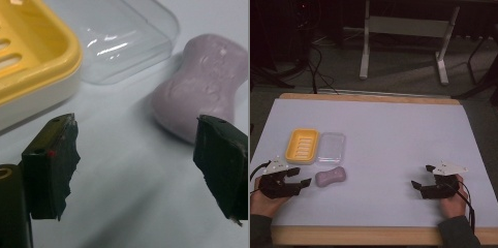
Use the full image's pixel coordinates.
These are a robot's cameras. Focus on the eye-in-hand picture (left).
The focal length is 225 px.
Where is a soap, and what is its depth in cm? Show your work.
Position in the image: (207, 86)
Opposite edges: (177, 69), (235, 109)
Span in pixels = √((235 - 177)² + (109 - 69)²) = 70 px
Actual span ≈ 4.3 cm
Distance = focal length · actual span / span in pixels = 225 · 4.3 / 70 = 13.8 cm
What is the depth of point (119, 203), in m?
0.120
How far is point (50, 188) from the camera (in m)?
0.070
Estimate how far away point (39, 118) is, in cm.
14.3
